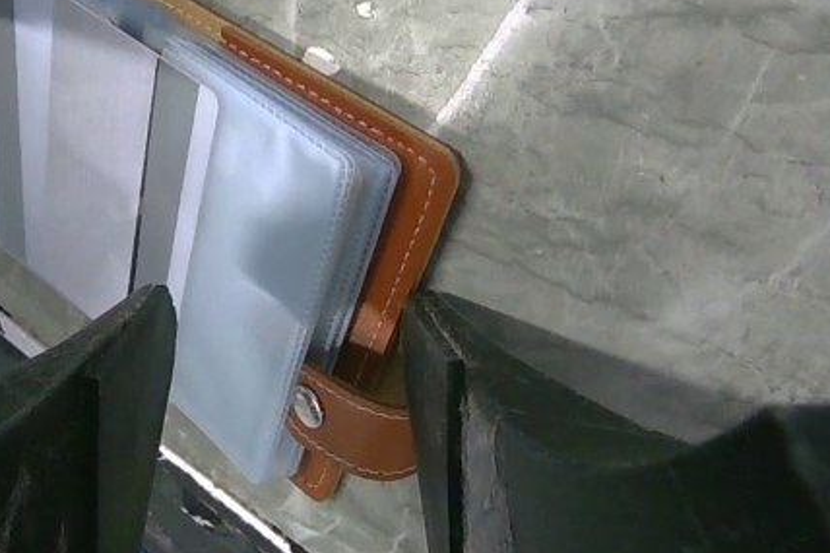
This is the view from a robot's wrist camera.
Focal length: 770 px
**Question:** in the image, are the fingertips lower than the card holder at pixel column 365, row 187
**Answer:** Yes

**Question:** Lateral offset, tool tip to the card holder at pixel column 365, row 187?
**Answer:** Right 1.2 cm

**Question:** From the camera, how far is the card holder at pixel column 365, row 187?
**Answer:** 13.7 cm

